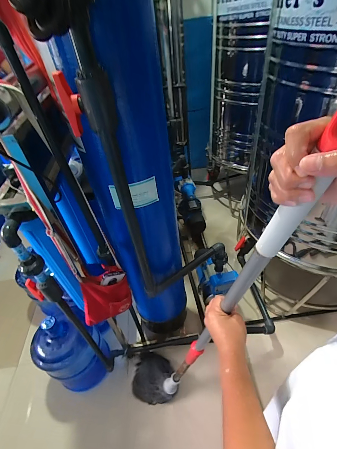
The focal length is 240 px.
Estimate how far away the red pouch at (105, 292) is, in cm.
80.0
